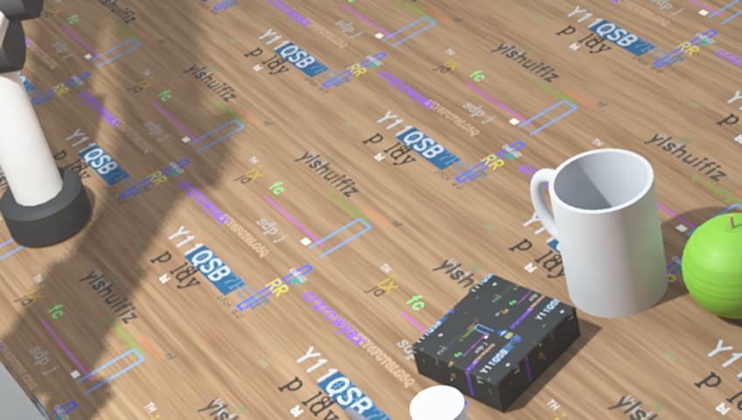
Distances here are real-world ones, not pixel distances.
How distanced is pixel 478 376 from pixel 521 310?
0.221 ft

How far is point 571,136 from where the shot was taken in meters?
1.371

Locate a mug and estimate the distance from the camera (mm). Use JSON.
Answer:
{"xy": [605, 241], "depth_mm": 1150}

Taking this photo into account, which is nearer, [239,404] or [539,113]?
[239,404]

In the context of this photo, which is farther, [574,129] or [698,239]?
[574,129]

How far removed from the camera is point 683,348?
3.786ft

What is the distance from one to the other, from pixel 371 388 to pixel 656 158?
12.04 inches

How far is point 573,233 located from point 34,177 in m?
0.466

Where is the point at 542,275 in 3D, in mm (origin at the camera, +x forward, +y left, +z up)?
(1245, -124, -47)

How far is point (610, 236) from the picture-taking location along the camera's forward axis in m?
1.148

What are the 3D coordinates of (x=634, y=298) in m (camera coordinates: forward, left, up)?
(1.183, -0.182, -0.061)

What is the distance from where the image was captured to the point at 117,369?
126.3cm

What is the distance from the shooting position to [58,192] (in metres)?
1.401

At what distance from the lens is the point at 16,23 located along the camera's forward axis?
1331 mm

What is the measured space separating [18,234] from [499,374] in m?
0.467

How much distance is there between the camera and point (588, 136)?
1367 millimetres

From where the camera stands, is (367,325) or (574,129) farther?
(574,129)

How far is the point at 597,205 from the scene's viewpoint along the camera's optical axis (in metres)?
1.216
